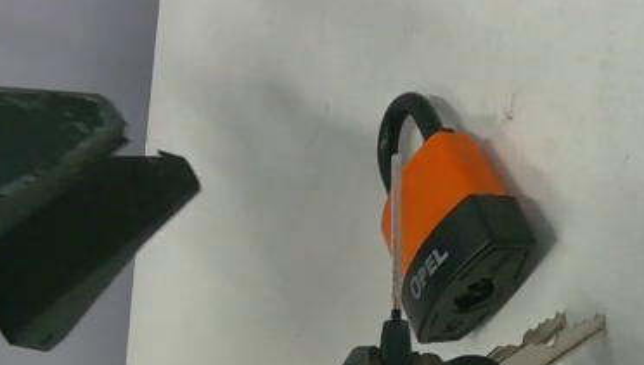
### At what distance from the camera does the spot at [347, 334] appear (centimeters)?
27

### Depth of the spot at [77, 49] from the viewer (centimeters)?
47

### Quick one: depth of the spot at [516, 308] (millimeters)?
197

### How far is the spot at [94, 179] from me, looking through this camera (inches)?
9

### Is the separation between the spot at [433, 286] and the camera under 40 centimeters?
yes

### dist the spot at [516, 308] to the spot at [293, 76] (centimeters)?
15

